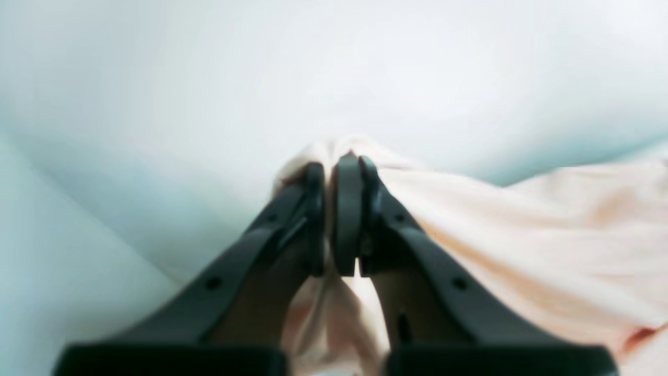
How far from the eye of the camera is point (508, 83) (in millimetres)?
500

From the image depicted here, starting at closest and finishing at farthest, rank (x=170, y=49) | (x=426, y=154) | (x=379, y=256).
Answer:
(x=379, y=256) < (x=170, y=49) < (x=426, y=154)

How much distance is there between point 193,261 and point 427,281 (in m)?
0.794

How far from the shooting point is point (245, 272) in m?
0.065

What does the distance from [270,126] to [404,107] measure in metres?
0.248

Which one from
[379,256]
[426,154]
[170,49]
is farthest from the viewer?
[426,154]

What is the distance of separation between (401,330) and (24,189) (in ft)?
2.398

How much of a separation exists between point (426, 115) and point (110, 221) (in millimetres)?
715

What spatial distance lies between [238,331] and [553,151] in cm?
73.0

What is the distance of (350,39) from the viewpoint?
1.458 feet

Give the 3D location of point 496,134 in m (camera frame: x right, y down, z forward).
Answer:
(0.314, -0.114, 0.568)

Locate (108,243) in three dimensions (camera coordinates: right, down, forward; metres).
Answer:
(-0.520, 0.117, 0.631)

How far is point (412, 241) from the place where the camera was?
77 mm

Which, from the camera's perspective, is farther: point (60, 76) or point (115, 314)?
point (115, 314)

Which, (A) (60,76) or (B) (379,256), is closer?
(B) (379,256)

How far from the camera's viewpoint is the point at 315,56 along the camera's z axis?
45.5 cm

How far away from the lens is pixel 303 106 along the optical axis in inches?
19.84

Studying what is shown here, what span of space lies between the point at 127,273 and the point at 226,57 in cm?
55.5

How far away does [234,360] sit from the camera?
0.040m

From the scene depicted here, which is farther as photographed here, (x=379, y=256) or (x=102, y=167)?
(x=102, y=167)

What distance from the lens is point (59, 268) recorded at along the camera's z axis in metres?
0.530

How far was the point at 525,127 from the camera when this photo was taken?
561mm

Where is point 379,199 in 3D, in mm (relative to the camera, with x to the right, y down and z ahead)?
(14, 3, 97)
